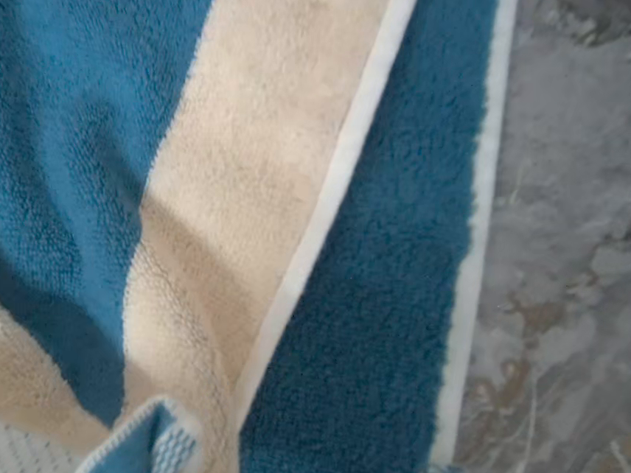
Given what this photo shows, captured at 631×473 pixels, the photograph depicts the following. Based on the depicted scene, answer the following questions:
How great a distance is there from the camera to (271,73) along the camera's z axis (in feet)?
0.454

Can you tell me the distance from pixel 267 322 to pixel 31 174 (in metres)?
0.076

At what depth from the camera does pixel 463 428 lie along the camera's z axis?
5.79 inches

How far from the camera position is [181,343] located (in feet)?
0.404

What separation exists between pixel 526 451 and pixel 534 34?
101 millimetres

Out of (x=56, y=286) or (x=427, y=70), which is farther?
(x=427, y=70)

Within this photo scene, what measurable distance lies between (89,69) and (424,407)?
124 mm

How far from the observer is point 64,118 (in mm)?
126

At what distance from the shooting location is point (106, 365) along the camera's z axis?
0.411 ft

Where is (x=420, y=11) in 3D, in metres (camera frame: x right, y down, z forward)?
(0.026, -0.058, 0.151)

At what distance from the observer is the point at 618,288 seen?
154 mm

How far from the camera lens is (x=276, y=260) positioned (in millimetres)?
136

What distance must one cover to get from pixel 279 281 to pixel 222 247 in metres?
0.017

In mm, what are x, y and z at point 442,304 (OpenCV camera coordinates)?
(30, 17, 147)

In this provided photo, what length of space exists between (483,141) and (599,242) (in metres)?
0.036

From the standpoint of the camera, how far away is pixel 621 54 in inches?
6.27

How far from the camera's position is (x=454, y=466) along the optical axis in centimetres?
14.6

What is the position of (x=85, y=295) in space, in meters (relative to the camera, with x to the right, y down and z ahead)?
(-0.062, 0.015, 0.125)

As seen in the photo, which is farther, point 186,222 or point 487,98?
point 487,98

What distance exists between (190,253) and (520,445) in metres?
0.094

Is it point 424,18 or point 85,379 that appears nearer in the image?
point 85,379
